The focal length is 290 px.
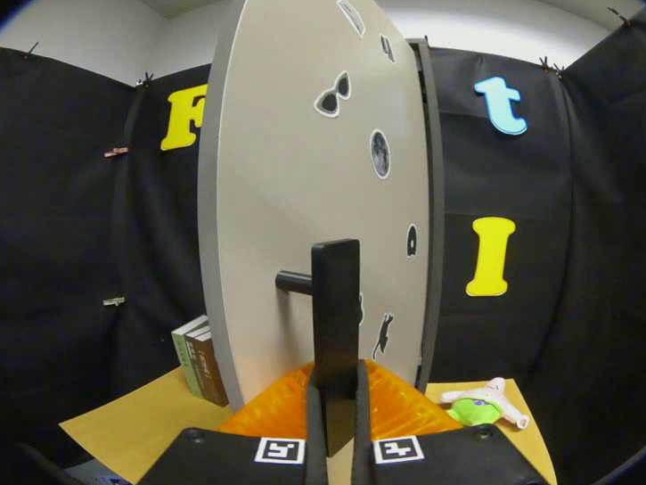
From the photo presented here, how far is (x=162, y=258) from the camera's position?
106.8 centimetres

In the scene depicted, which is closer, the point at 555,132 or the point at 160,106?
the point at 555,132

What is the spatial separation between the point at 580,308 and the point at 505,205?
22.80 inches

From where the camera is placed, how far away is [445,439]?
6.1cm

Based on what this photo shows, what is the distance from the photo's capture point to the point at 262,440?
0.067 metres

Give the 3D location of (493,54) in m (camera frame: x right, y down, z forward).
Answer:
(0.694, -0.905, 0.814)

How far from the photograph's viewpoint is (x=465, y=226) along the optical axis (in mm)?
934

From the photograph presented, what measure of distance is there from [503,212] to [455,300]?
1.352 ft

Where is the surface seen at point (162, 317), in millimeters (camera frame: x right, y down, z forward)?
(-699, 372, 1094)

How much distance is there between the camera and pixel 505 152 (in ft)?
2.840

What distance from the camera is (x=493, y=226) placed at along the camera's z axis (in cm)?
91.7

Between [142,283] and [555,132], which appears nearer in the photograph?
[555,132]

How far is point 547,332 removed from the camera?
2.998ft

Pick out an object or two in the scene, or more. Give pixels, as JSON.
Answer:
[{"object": "wooden table", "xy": [139, 432]}, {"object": "small plush toy", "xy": [482, 407]}, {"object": "pale grey cabinet door", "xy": [299, 201]}]

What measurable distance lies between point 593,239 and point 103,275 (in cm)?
193.1

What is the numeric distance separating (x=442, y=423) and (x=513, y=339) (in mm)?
1208

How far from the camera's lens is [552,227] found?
0.867m
